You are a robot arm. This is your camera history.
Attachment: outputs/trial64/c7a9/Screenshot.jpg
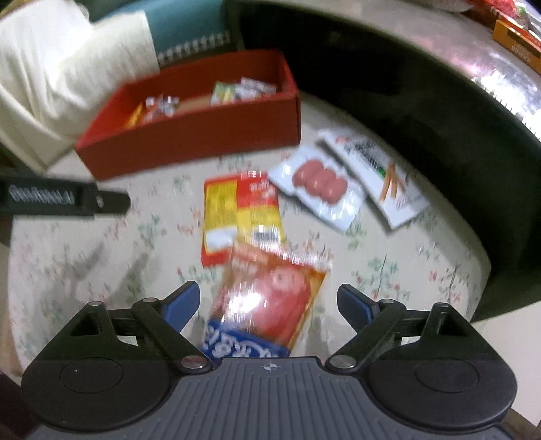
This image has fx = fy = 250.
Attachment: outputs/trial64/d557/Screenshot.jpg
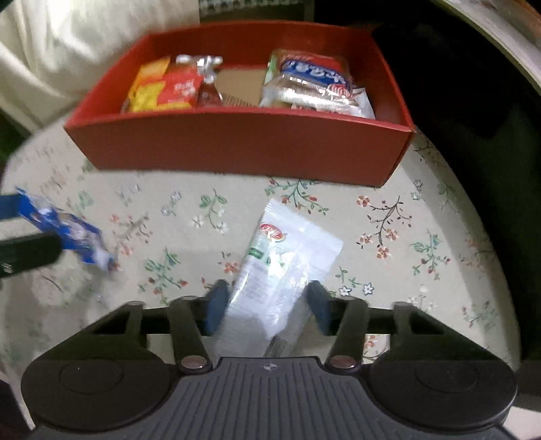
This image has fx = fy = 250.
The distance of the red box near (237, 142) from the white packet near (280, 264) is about 87 mm.
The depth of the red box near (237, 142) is 166 mm.
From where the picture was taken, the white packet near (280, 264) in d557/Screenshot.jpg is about 145 mm away.
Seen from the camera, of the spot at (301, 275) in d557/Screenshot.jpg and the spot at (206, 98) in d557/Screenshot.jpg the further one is the spot at (206, 98) in d557/Screenshot.jpg.
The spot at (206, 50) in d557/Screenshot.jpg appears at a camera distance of 251 mm.
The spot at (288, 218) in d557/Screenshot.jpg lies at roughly 162 mm from the camera.
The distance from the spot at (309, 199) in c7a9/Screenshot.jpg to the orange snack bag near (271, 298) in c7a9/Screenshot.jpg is 129 mm.
